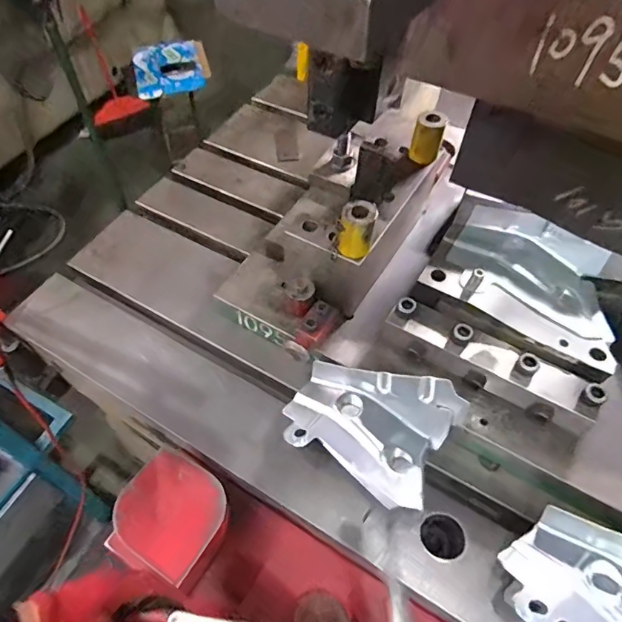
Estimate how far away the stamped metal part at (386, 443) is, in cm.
57.5
